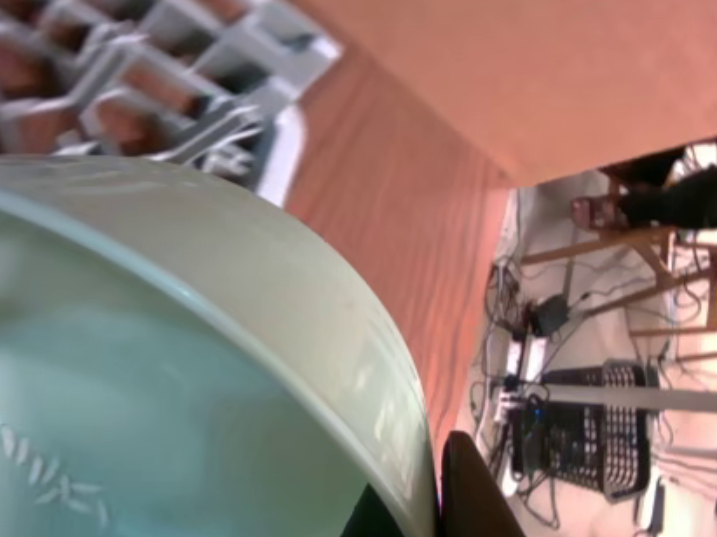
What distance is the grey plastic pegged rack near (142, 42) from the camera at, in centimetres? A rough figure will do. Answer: 31 centimetres, roughly.
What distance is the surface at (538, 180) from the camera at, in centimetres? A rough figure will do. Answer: 54 centimetres, roughly.
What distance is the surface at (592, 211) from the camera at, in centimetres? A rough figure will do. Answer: 164 centimetres, roughly.
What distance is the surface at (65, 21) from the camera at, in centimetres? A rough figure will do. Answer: 30 centimetres, roughly.
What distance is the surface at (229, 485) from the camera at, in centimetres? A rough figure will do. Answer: 13 centimetres, roughly.
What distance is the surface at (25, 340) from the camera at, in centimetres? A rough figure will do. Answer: 12 centimetres, roughly.
